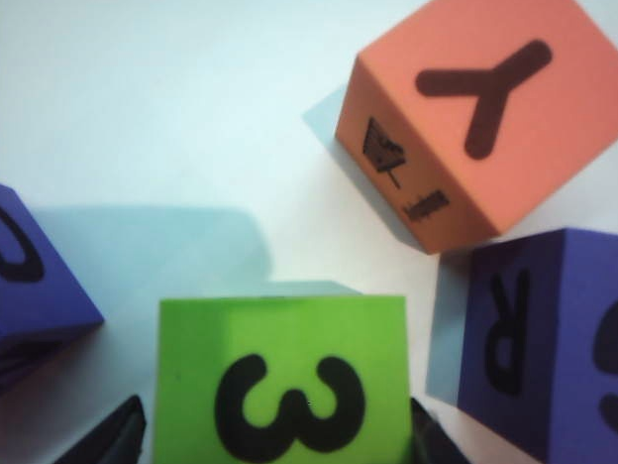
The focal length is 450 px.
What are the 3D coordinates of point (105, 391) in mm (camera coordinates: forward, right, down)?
(136, -61, 48)

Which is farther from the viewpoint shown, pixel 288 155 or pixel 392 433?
pixel 288 155

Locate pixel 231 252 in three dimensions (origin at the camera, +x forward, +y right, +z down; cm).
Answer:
(14.3, -2.5, 0.6)

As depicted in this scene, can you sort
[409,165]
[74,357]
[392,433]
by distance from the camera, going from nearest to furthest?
[392,433]
[409,165]
[74,357]

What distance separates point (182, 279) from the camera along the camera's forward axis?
0.14 metres

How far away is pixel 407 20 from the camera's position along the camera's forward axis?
10.0cm

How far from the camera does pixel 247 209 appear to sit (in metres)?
0.14

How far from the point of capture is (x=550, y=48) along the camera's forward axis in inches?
3.97

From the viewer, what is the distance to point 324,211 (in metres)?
0.15

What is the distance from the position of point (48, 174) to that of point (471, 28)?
12.9 centimetres

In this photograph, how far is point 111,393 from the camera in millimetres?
136

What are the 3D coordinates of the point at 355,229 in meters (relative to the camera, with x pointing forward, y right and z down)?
(0.145, 0.015, -0.001)

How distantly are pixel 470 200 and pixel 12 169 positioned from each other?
0.14 m

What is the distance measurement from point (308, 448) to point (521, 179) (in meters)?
0.07

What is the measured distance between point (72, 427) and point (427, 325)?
0.11 metres

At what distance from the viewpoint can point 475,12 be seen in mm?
101

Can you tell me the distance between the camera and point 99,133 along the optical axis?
14.6 centimetres

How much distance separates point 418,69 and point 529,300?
0.06 metres

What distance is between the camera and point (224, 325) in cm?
9.1

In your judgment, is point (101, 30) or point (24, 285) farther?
point (101, 30)

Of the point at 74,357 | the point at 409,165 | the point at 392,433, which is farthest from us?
the point at 74,357
